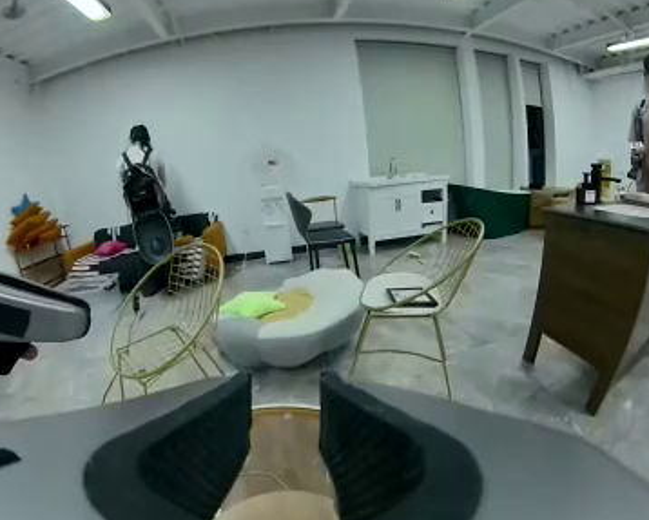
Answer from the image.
The depth of the surface at (78, 66) is 6 feet.
The depth of the surface at (513, 200) is 10 feet.
The depth of the surface at (492, 301) is 6 feet.
